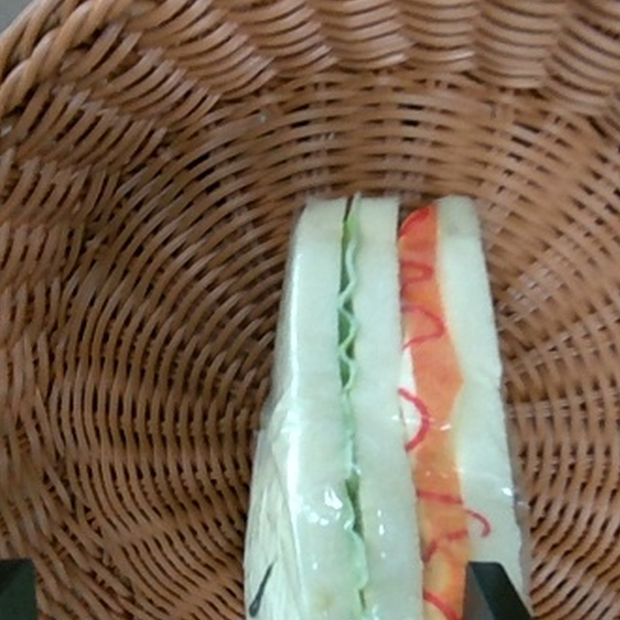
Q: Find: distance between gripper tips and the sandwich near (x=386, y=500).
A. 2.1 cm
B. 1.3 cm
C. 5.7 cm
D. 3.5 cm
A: D
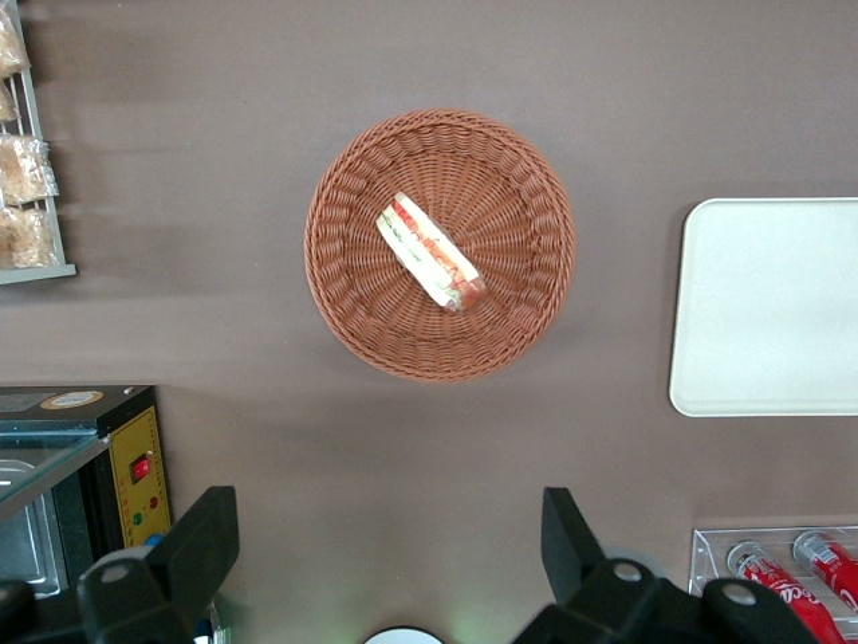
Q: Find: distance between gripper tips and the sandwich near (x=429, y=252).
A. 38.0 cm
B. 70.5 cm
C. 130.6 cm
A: A
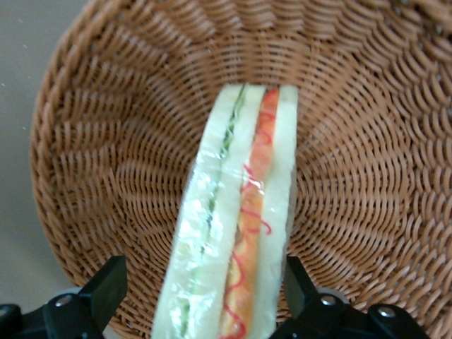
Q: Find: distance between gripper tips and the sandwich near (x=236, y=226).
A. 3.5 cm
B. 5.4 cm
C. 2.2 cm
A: B
